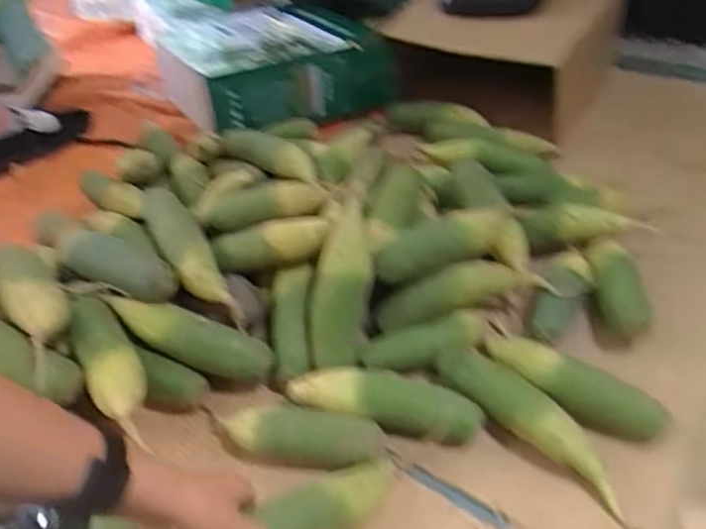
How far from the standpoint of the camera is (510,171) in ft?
3.31

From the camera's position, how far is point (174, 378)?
759 mm

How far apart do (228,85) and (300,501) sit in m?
0.75

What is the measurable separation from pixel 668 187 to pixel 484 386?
0.58 metres

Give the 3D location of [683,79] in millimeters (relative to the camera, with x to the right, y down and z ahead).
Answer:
(710, -397, 1300)

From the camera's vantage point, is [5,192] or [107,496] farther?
[5,192]

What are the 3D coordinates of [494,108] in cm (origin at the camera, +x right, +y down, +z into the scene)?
(29.8, -32.9, 129.8)

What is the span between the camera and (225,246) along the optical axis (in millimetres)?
851

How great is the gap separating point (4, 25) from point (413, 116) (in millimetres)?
867

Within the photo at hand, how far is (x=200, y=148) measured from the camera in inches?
39.88

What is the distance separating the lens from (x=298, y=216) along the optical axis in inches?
32.23

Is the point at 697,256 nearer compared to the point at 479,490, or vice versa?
the point at 479,490

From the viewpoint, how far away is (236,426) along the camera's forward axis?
703 mm

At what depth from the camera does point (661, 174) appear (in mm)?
1053

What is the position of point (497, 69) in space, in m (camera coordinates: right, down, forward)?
(0.282, -0.381, 1.205)

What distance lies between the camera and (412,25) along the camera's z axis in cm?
120.8

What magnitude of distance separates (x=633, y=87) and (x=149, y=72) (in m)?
1.11

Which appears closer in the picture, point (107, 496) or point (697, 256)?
point (107, 496)

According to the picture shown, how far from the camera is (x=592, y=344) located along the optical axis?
2.573ft

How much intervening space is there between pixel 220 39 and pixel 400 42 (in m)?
0.37

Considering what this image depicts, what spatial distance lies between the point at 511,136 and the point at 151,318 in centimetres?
67.2

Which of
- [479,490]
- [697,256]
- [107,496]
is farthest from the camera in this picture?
[697,256]

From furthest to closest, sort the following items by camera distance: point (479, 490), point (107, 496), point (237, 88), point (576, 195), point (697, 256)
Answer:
point (237, 88), point (576, 195), point (697, 256), point (479, 490), point (107, 496)
